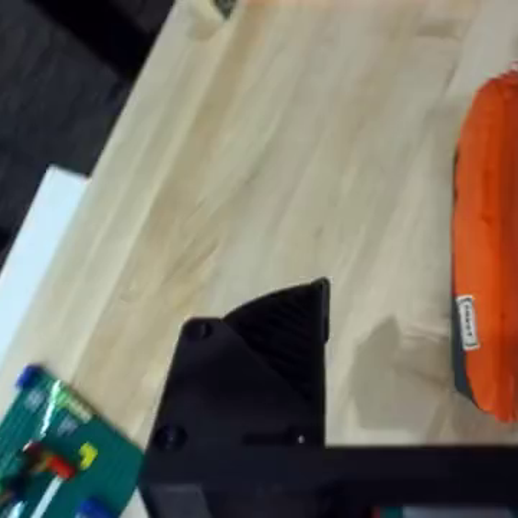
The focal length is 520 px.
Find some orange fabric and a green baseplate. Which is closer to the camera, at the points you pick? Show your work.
Orange fabric: pixel (511, 217), depth ≈ 32.5 cm
Green baseplate: pixel (51, 417), depth ≈ 48.9 cm
Comparison: 32.5 < 48.9
Closer to the camera: orange fabric
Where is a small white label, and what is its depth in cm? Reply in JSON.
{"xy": [464, 301], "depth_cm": 34.8}
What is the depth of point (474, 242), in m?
0.335
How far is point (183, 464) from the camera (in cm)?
11.8
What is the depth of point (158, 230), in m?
0.508
